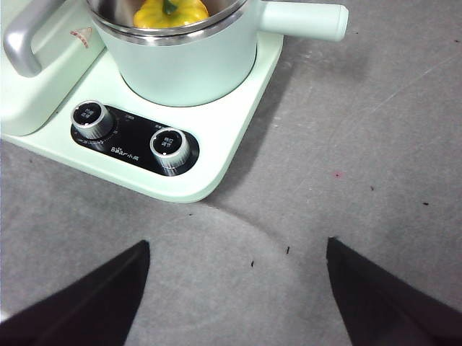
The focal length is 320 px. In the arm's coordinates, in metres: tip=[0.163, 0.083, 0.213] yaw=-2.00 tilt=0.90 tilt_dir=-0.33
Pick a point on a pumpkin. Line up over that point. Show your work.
Pumpkin: pixel (170, 11)
Where the gripper would land: (260, 314)
Offset right in the picture ≈ -0.077 m
Offset up in the picture ≈ 0.257 m
Picture right, in the arm's axes = (cos(yaw), sin(yaw)) = (cos(-2.00), sin(-2.00)) = (-0.416, -0.909)
Picture up, in the arm's axes = (-sin(yaw), cos(yaw)) = (0.909, -0.416)
Move = offset right · picture right + offset up · picture up = -0.077 · (-0.416, -0.909) + 0.257 · (0.909, -0.416) = (0.266, -0.037) m
Goal = tip + move = (0.163, 0.083) + (0.266, -0.037) = (0.429, 0.046) m
Distance to move = √(0.266² + (-0.037)²) = 0.269 m
Lined up before moving (within 0.02 m)? 0.269 ≥ 0.02, so no
